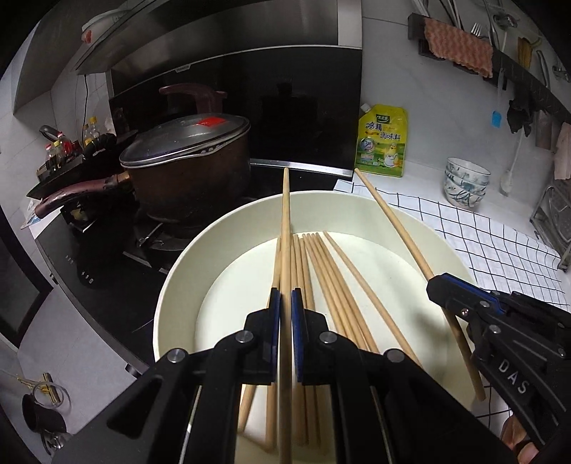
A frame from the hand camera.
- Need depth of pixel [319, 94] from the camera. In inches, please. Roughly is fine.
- ~15 inches
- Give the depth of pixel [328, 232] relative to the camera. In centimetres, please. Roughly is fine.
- ~29 centimetres
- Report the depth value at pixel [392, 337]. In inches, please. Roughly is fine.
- ~7 inches
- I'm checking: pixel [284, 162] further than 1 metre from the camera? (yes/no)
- no
